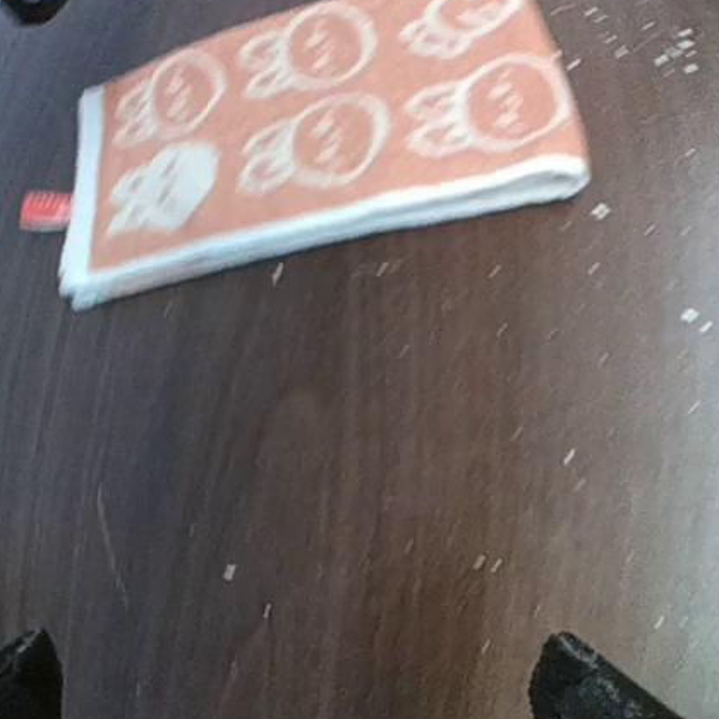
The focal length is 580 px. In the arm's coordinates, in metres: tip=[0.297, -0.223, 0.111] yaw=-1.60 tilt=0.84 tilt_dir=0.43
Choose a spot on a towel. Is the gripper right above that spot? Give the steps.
Towel: at (407, 102)
Where the gripper would land: (429, 615)
Offset right in the image ≈ 0.009 m (measured parallel to the ground, though from here the point appears left of the landing spot)
Offset up in the image ≈ 0.197 m
Image right, in the arm's axes = (cos(yaw), sin(yaw)) = (cos(-1.60), sin(-1.60)) = (-0.029, -1.000)
Image up, in the arm's axes = (-sin(yaw), cos(yaw)) = (1.000, -0.029)
Move = offset right × image right + offset up × image up = 0.009 × (-0.029, -1.000) + 0.197 × (1.000, -0.029) = (0.197, -0.015) m
Target = tip + move = (0.297, -0.223) + (0.197, -0.015) = (0.494, -0.238) m
Distance to move = √(0.197² + (-0.015)²) = 0.198 m
Lined up (within 0.02 m)? 0.198 ≥ 0.02, so no
